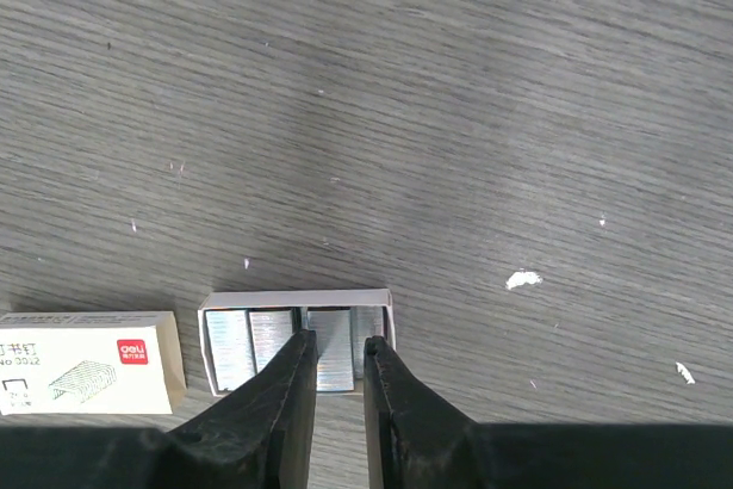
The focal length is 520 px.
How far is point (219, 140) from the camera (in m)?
0.143
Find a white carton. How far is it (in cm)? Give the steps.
Location: (84, 363)
Edges: (79, 312), (80, 412)
Size in the image = sqrt((80 - 79)**2 + (412 - 312)**2) = 100 px
Actual size ~ 3.1 cm
Depth = focal length * actual size / size in the image = 520 * 3.1 / 100 = 16.1 cm
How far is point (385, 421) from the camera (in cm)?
8.6
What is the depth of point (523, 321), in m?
0.160
